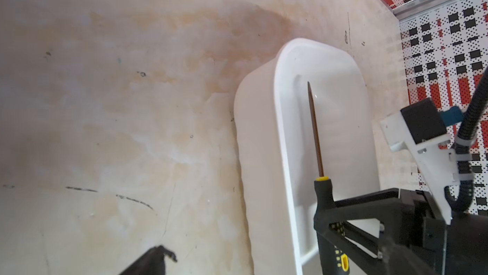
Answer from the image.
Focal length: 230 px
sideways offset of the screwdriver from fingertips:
6 cm right
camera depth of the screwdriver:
22 cm
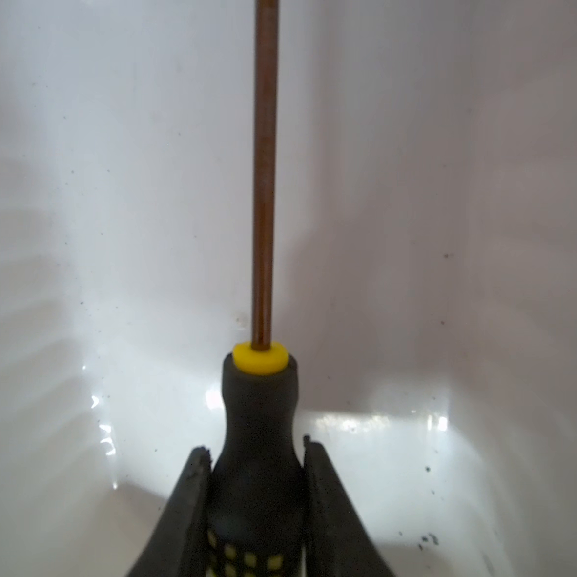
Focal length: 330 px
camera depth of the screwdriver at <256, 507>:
7 cm
